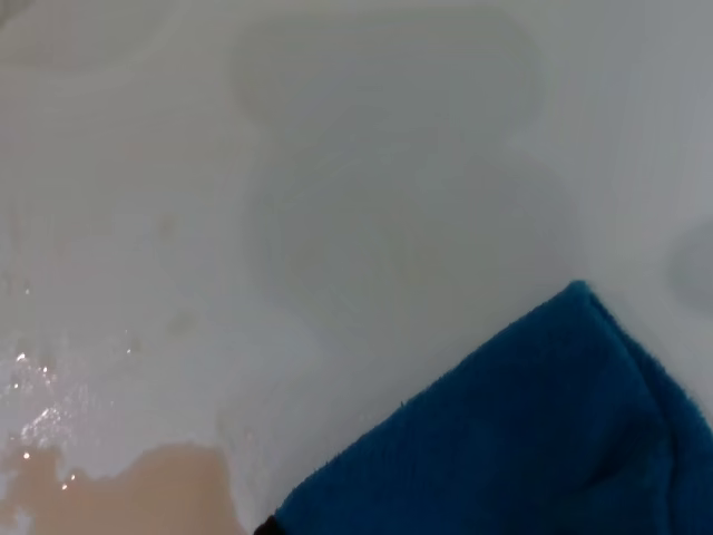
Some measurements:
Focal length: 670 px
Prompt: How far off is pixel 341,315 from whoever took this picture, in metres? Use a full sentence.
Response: Pixel 341,315 has a depth from the camera of 0.242 m.

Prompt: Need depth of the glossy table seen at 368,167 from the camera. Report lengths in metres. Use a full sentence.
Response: Measured from the camera, the glossy table seen at 368,167 is 0.250 m away.

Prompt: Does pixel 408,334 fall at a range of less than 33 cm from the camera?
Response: yes

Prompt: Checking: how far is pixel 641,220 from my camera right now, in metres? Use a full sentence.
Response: In this image, the depth of pixel 641,220 is roughly 0.236 m.

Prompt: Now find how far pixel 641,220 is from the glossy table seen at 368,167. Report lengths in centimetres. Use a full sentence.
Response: distance from the glossy table seen at 368,167 to pixel 641,220 is roughly 9.8 cm

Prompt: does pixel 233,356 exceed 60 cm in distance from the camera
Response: no

